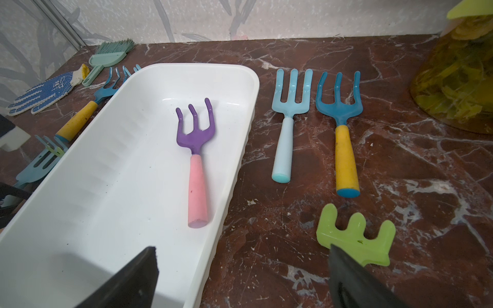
Distance from the claw tips to the light-blue hand fork at <291, 108> is estimated at 10.3 inches.
